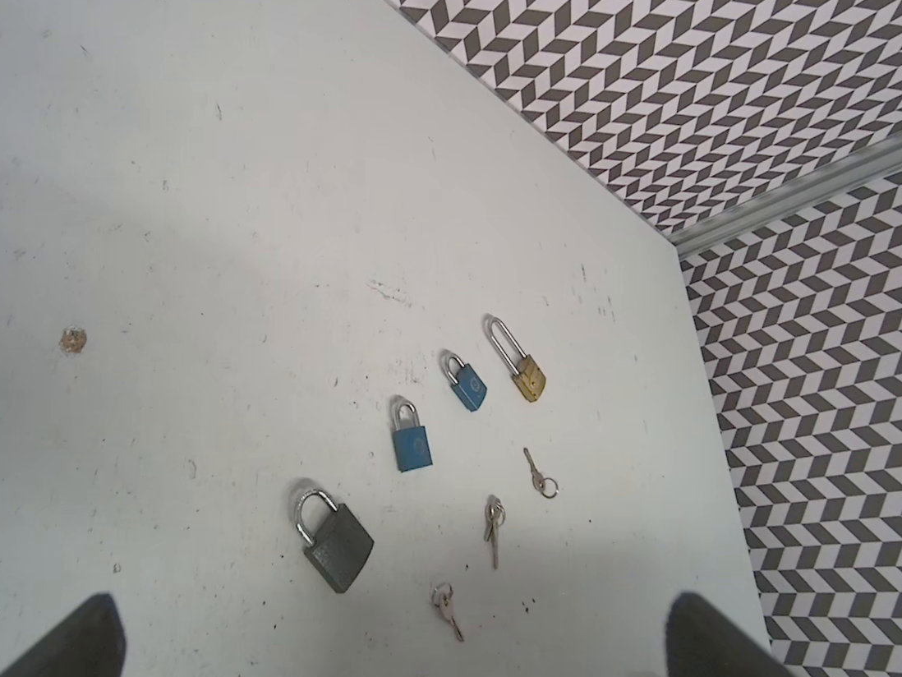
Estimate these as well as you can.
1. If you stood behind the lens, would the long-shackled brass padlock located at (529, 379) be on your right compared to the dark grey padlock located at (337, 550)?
yes
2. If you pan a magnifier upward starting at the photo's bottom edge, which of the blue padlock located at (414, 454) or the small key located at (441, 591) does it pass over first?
the small key
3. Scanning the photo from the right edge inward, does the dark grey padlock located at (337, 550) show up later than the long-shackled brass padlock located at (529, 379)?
yes
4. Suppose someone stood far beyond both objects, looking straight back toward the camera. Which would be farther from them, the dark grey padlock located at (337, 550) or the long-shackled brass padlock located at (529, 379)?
the dark grey padlock
